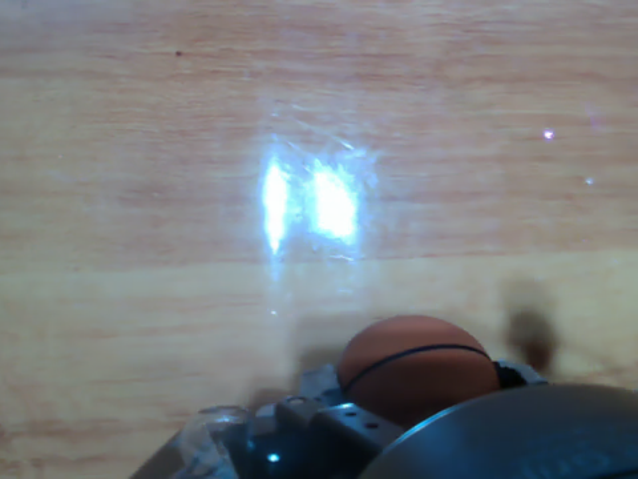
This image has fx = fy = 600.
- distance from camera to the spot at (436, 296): 13.4 in
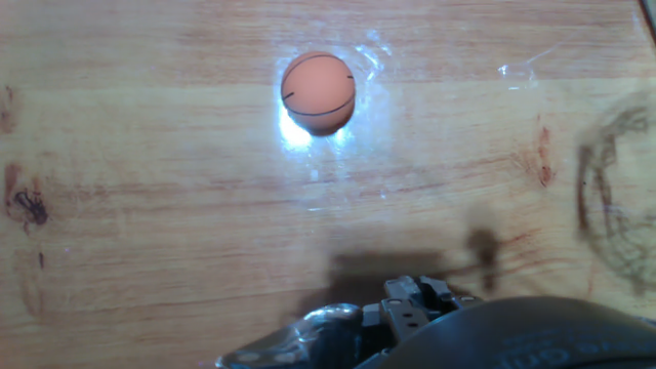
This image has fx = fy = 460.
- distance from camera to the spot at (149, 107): 15.8 in
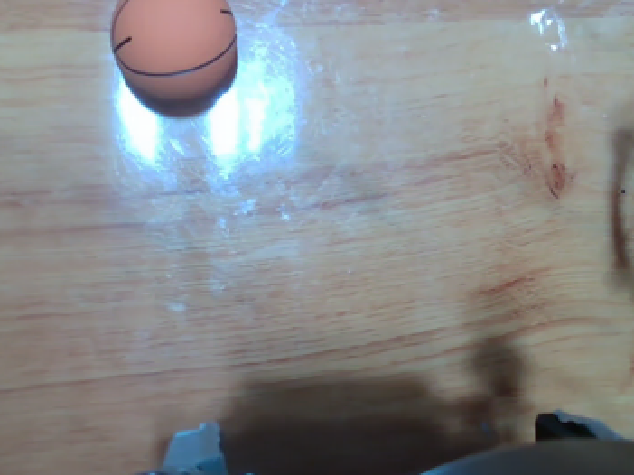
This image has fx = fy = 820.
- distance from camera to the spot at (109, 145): 16.4 in
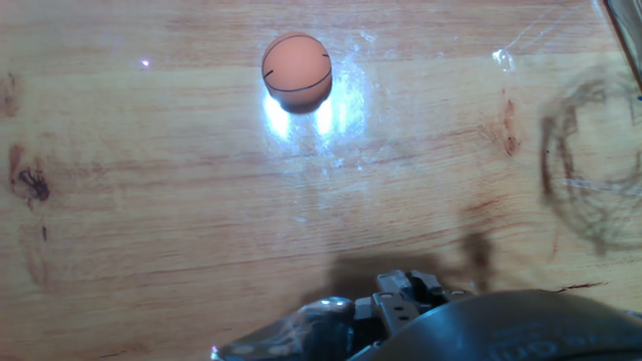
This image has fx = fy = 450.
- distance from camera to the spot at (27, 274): 16.9 in
